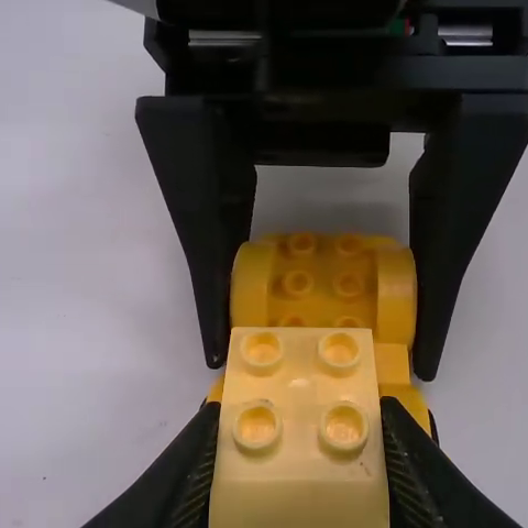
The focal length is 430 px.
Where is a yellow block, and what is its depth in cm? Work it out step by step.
Position in the image: (300, 462)
Edge pixels: (220, 427), (381, 427)
Size in pixels = 381 - 220 = 161 px
True size ≈ 3.1 cm
Depth = focal length × true size / size in pixels = 430 × 3.1 / 161 = 8.3 cm
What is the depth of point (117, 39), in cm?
29.2
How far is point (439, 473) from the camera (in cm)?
6.2
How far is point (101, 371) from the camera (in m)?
0.146
